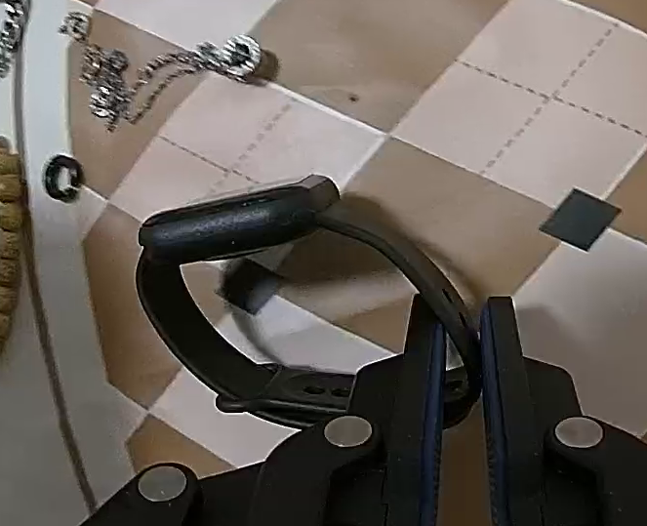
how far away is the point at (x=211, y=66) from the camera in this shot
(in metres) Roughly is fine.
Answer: ~0.16 metres
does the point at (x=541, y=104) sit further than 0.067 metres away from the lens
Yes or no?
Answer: yes
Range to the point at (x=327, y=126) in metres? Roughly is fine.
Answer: ~0.15 metres
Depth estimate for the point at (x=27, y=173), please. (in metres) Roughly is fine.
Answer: ~0.17 metres
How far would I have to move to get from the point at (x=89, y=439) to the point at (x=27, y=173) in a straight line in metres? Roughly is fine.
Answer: ~0.08 metres
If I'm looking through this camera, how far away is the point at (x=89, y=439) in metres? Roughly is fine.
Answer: ~0.17 metres
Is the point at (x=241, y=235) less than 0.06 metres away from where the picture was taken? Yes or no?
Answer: no
